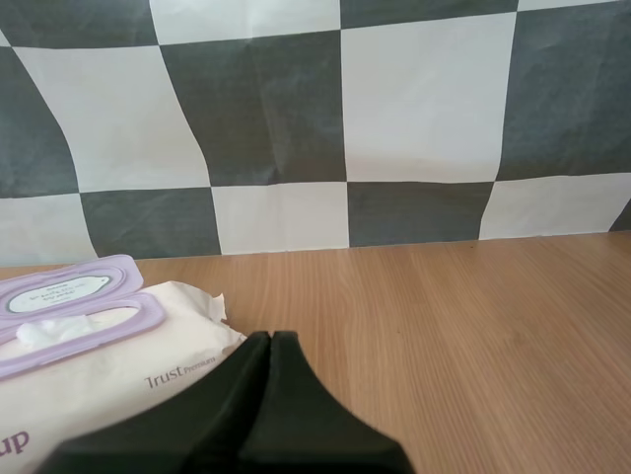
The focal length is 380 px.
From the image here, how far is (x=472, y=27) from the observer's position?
33.4cm

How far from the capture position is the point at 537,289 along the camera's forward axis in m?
0.373

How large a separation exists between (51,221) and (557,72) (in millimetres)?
566

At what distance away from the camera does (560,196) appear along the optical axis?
42.6cm

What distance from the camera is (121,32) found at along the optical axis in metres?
0.326

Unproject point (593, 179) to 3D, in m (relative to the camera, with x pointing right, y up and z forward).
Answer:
(0.300, 0.067, 0.412)

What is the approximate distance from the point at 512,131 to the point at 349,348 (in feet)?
0.883

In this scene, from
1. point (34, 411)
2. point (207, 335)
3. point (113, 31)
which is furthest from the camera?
point (113, 31)

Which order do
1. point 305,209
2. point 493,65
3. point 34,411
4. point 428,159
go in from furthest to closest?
point 305,209 > point 428,159 > point 493,65 > point 34,411

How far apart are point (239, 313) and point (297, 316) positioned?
57mm

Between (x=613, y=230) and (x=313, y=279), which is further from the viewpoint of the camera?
(x=613, y=230)

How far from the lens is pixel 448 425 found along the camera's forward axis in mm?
252

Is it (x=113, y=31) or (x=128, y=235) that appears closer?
(x=113, y=31)

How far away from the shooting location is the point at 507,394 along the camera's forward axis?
0.270 metres

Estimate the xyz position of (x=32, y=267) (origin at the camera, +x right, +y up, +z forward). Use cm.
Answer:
(-35.0, -3.2, 46.3)

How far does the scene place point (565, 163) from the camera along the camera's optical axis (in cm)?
40.0

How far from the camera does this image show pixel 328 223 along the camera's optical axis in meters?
0.454

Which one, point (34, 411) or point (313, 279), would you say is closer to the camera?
point (34, 411)

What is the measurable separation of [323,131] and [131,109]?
0.192 meters

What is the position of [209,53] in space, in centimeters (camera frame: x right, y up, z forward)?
(-9.5, 16.4, 33.2)

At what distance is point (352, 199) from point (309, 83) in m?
0.140

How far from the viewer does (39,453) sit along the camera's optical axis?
19.3 centimetres

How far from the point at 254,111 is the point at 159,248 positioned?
21.3cm
